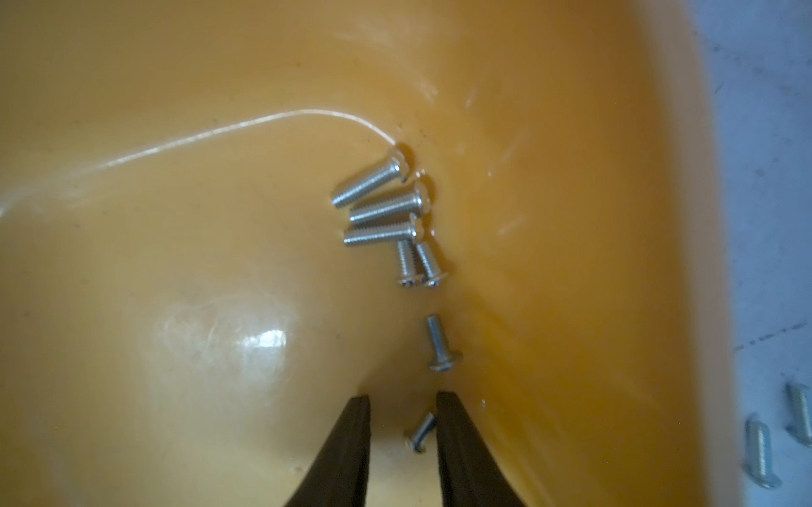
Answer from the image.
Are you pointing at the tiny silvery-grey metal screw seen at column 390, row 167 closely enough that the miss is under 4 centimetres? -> no
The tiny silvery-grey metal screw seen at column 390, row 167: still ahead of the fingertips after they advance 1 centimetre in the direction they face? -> yes
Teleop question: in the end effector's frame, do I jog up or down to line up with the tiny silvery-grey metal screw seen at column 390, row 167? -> up
